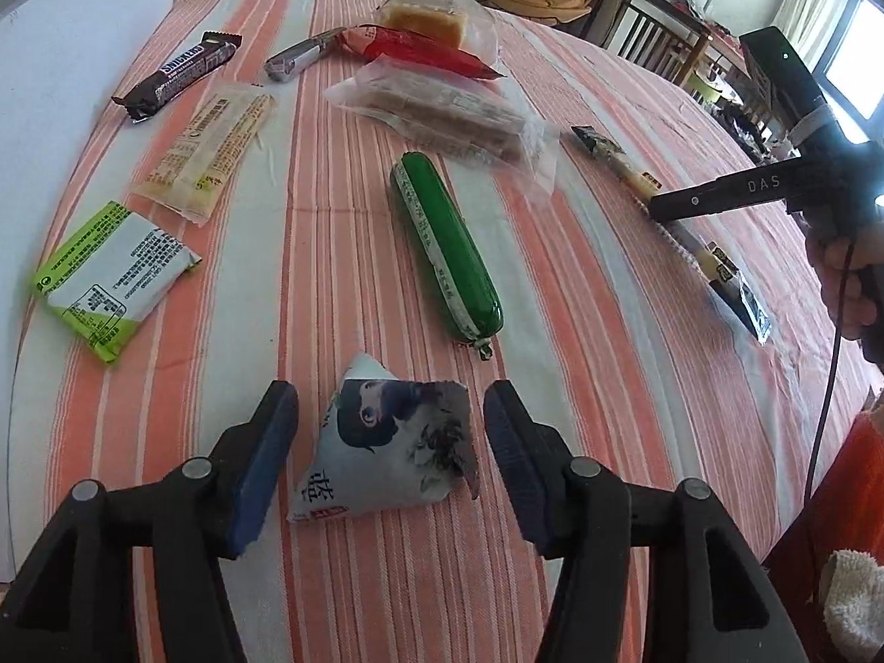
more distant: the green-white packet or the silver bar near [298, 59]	silver bar
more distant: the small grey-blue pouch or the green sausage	green sausage
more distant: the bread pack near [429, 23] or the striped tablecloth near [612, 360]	bread pack
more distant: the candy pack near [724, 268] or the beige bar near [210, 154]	candy pack
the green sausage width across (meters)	0.019
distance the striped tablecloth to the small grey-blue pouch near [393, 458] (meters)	0.118
